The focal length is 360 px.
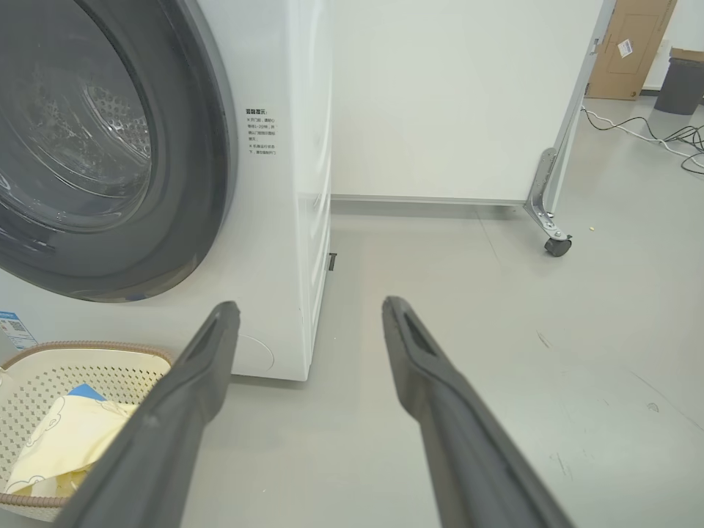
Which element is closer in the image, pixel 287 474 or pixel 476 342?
pixel 287 474

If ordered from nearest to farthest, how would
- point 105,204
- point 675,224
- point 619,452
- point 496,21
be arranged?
point 105,204 < point 619,452 < point 496,21 < point 675,224

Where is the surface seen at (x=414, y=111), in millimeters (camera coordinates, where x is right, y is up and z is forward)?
(160, 396, 968)

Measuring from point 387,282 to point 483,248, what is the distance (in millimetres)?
319

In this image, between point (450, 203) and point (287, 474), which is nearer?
point (287, 474)

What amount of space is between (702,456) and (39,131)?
3.374ft

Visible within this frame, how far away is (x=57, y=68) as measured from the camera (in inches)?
12.94

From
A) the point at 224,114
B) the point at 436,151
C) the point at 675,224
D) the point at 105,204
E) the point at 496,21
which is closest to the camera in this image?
the point at 224,114

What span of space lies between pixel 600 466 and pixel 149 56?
2.569 ft

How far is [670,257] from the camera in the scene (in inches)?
41.60

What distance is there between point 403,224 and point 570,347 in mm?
541

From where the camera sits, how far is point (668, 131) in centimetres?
207.4

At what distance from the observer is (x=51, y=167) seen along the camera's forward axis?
1.301ft

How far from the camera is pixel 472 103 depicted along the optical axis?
979mm

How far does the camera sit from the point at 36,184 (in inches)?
15.94

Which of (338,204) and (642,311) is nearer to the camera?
(642,311)

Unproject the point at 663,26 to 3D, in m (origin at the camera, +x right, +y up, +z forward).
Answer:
(1.996, 1.525, 2.446)

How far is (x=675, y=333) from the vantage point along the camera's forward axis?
819 millimetres

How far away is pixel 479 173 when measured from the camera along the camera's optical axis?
1.101m

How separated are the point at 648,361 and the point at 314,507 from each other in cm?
68.6

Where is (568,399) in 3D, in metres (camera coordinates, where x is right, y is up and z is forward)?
(0.371, -0.234, 0.666)

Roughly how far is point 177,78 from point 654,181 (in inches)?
70.22

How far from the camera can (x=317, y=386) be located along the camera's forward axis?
645 millimetres
